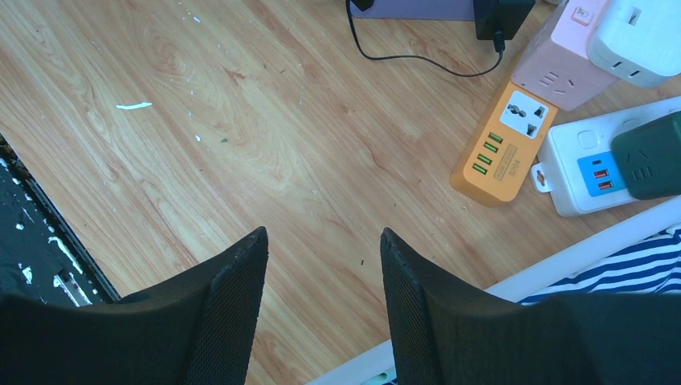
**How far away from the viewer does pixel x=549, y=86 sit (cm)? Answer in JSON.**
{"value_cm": 27.9}

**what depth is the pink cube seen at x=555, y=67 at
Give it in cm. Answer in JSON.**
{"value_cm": 26.1}

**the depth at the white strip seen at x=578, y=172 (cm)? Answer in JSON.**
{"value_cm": 28.8}

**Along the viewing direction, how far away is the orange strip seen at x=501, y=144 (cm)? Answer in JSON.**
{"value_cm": 29.1}

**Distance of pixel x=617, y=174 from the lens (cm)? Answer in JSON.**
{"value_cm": 28.8}

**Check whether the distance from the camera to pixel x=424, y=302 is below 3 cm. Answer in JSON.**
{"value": false}

